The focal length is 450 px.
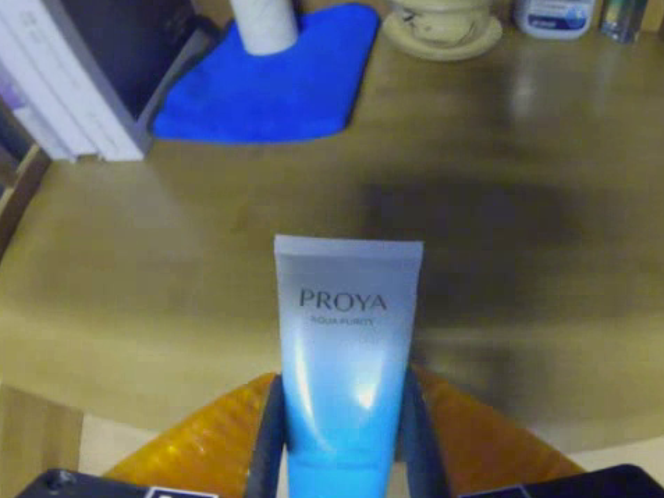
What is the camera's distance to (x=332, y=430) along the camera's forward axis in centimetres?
12.5

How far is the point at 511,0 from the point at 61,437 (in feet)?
1.72

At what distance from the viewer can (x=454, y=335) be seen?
0.18 meters

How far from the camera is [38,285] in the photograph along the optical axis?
24.0 centimetres

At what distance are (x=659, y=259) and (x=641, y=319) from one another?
3.9 centimetres

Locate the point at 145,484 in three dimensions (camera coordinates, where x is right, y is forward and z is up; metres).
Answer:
(-0.040, 0.077, -0.060)

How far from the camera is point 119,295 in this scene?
0.23m

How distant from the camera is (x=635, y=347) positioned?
6.40 inches

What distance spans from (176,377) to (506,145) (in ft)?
0.73

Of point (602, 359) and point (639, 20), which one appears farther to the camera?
point (639, 20)

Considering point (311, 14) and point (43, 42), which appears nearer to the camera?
point (43, 42)

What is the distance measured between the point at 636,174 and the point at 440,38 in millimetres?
158

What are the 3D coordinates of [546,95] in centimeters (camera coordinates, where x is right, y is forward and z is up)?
(13.9, 25.0, 11.1)

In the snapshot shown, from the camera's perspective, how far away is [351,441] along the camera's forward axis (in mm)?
124

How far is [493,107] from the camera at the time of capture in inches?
9.90

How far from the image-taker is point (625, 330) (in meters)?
0.17

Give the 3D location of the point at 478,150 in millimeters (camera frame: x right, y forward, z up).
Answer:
(82, 236, 62)

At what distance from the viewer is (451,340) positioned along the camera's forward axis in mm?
184

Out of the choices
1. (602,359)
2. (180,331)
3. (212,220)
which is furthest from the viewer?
(212,220)

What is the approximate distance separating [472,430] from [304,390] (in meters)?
0.05

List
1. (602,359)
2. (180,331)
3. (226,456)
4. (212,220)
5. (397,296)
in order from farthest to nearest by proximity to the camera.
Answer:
(212,220), (180,331), (602,359), (397,296), (226,456)

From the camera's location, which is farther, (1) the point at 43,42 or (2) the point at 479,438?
(1) the point at 43,42

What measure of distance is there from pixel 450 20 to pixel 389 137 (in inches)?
3.84
